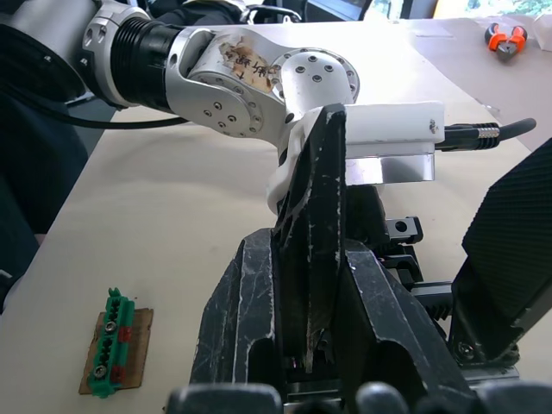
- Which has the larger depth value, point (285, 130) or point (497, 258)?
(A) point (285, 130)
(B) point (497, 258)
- (A) point (285, 130)
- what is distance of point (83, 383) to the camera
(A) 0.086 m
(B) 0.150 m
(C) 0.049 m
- (B) 0.150 m
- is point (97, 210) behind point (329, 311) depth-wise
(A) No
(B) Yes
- (B) Yes
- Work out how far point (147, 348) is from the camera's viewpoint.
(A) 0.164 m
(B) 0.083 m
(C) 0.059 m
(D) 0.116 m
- (A) 0.164 m
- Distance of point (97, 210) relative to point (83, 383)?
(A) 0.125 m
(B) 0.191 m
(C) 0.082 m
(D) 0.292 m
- (A) 0.125 m
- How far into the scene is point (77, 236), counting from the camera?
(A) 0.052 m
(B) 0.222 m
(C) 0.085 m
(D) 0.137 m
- (B) 0.222 m
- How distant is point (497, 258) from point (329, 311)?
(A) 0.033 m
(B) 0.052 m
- (B) 0.052 m
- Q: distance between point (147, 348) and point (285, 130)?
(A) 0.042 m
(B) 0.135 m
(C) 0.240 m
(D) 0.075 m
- (B) 0.135 m
